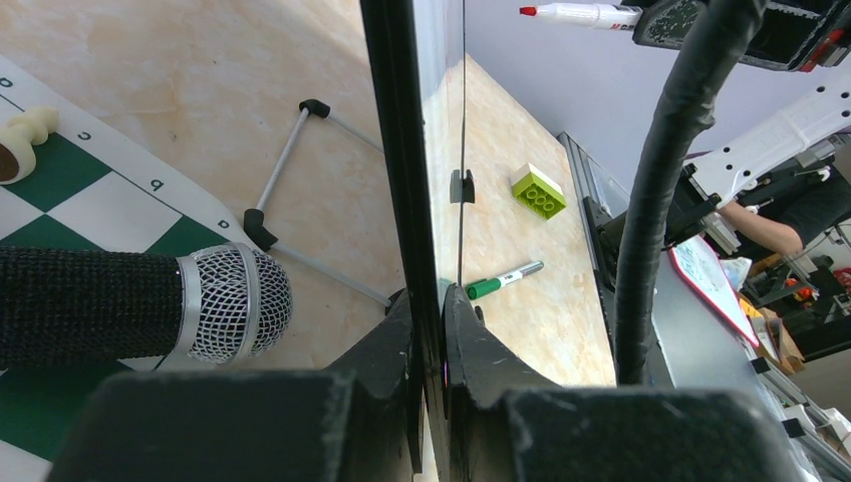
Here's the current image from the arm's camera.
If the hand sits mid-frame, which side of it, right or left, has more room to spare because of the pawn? right
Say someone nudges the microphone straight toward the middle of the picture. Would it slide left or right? right
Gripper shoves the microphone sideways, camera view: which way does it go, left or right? left
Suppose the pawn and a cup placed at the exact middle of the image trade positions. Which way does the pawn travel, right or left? right
